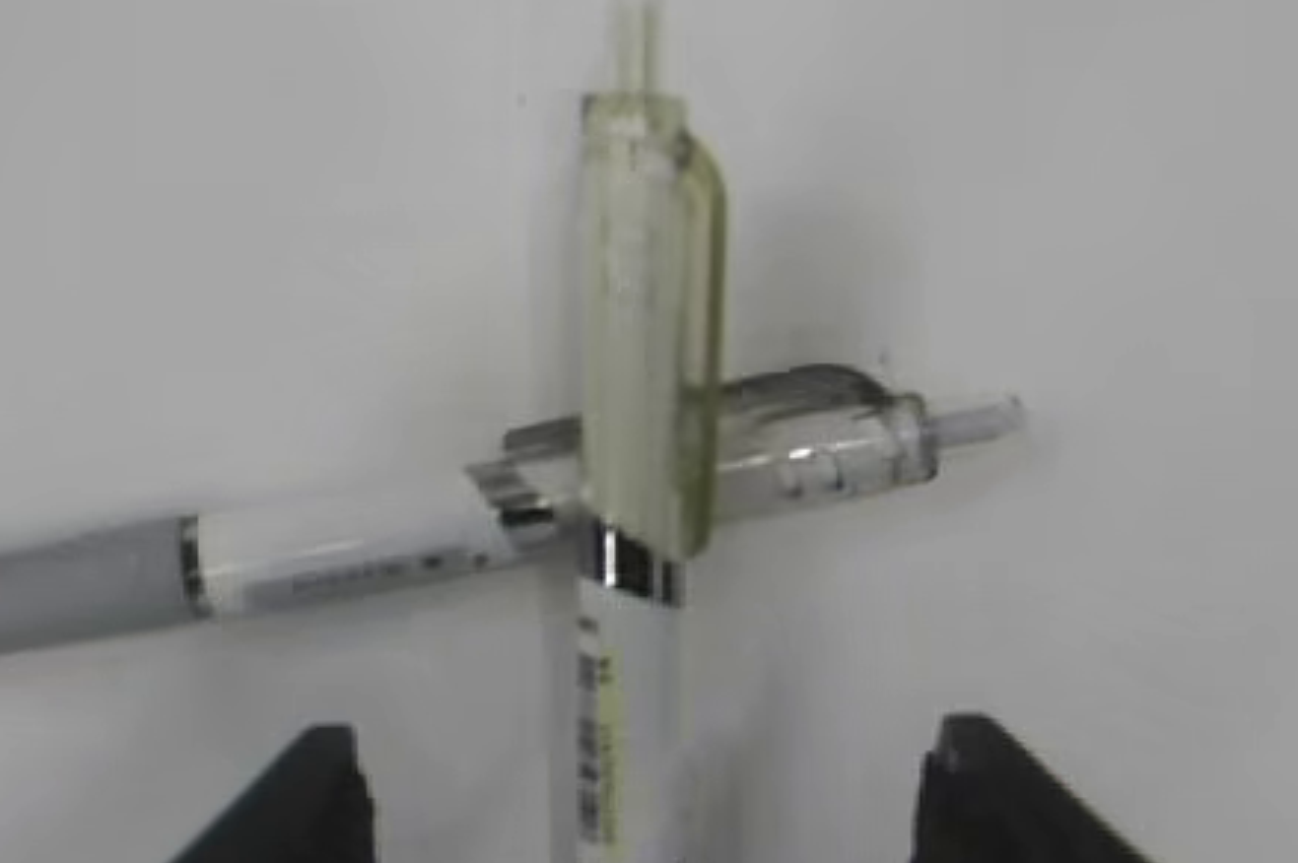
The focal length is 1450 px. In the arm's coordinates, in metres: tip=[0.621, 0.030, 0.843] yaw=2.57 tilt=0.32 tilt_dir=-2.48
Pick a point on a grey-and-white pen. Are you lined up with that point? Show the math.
Grey-and-white pen: pixel (149, 574)
Where the gripper would land: (597, 656)
Error right in the image: about -0.047 m
Error up in the image: about 0.009 m
Image right, in the arm's axes = (cos(yaw), sin(yaw)) = (cos(2.57), sin(2.57)) = (-0.841, 0.541)
Image up, in the arm's axes = (-sin(yaw), cos(yaw)) = (-0.541, -0.841)
Move = error right * image right + error up * image up = -0.047 * (-0.841, 0.541) + 0.009 * (-0.541, -0.841) = (0.035, -0.033) m
Target = tip + move = (0.621, 0.030) + (0.035, -0.033) = (0.656, -0.003) m
Distance to move = sqrt(0.035^2 + (-0.033)^2) = 0.048 m
Lined up (within 0.02 m)? 0.048 >= 0.02, so no
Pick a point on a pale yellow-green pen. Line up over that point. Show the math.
Pale yellow-green pen: pixel (649, 282)
Where the gripper would land: (597, 656)
Error right in the image: about 0.005 m
Error up in the image: about 0.040 m
Image right, in the arm's axes = (cos(yaw), sin(yaw)) = (cos(2.57), sin(2.57)) = (-0.841, 0.541)
Image up, in the arm's axes = (-sin(yaw), cos(yaw)) = (-0.541, -0.841)
Move = error right * image right + error up * image up = 0.005 * (-0.841, 0.541) + 0.040 * (-0.541, -0.841) = (-0.026, -0.031) m
Target = tip + move = (0.621, 0.030) + (-0.026, -0.031) = (0.595, -0.001) m
Distance to move = sqrt((-0.026)^2 + (-0.031)^2) = 0.040 m
Already lined up (within 0.02 m)? 0.040 >= 0.02, so no
